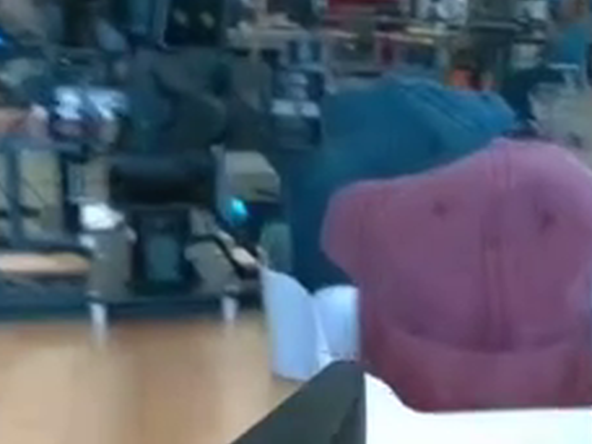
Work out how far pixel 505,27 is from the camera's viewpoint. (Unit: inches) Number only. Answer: 181.3
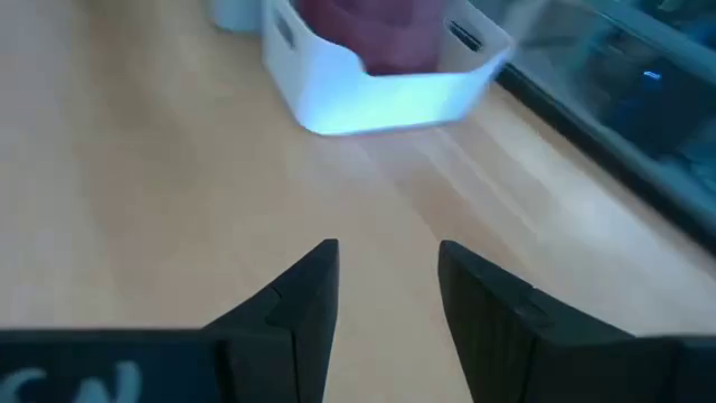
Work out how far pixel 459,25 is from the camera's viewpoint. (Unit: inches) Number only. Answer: 14.4
